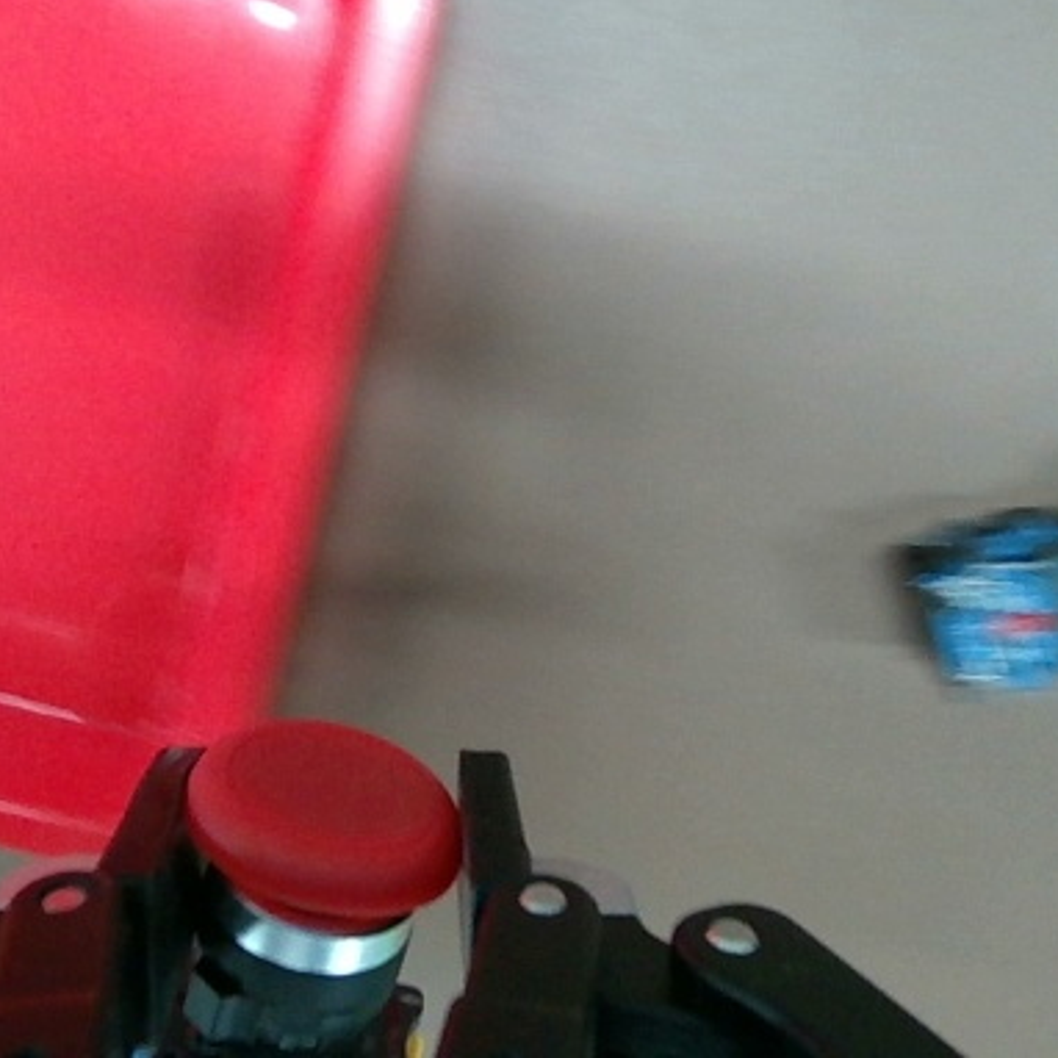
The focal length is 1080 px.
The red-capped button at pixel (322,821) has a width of 3.4 centimeters.
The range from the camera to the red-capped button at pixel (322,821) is 13.6 centimeters.
